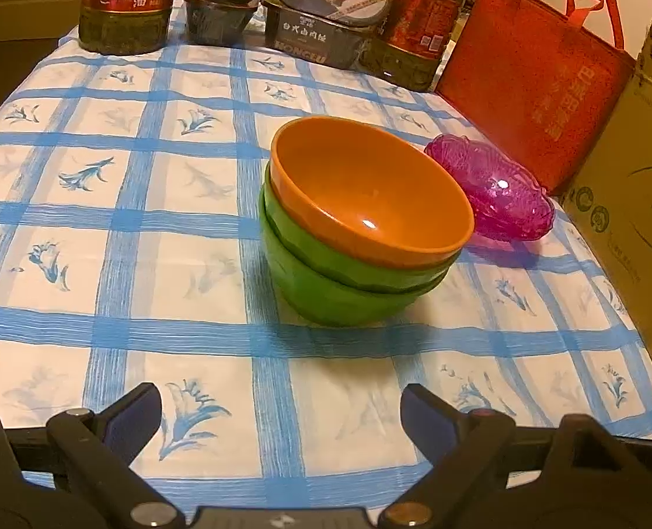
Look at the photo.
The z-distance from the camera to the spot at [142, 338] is 28 centimeters.
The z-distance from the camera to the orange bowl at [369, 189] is 36 centimeters.
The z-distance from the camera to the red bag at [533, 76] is 62 centimeters.
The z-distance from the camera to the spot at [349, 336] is 33 centimeters.
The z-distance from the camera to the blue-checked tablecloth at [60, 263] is 29 centimeters.
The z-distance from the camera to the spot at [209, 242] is 36 centimeters.
